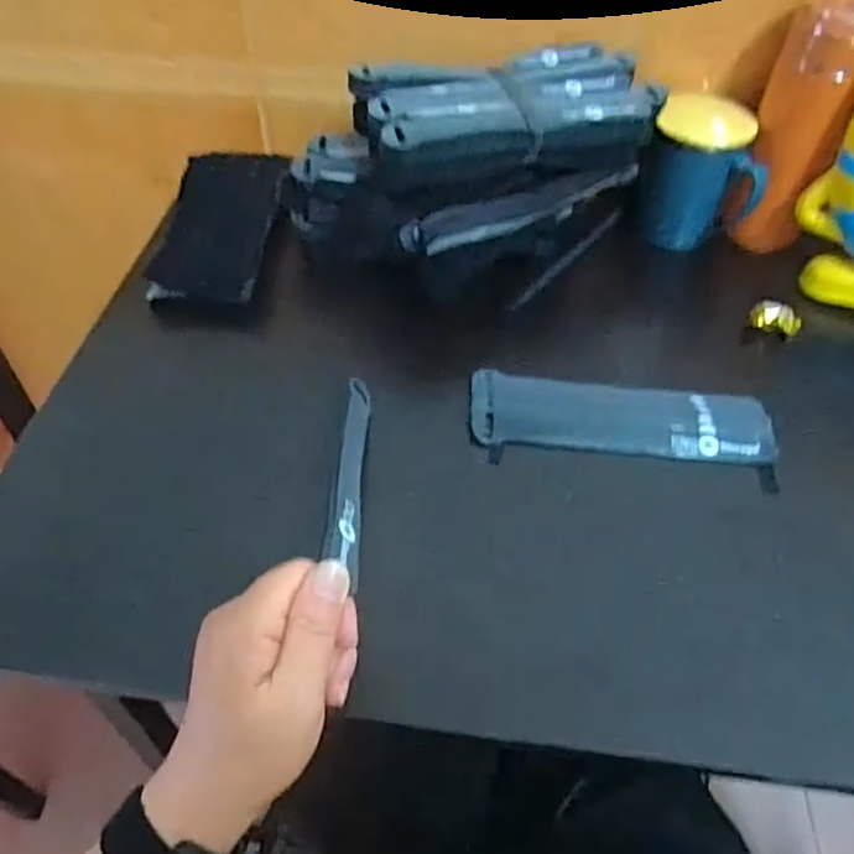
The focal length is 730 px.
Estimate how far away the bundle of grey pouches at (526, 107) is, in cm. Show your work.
Endpoints: (356, 131), (665, 99)
True span ≈ 23.9 cm
Span in the image = √((665 - 356)² + (131 - 99)²) = 311 px
Distance from the camera = focal length × true span / span in the image = 730 × 23.9 / 311 = 56.1 cm
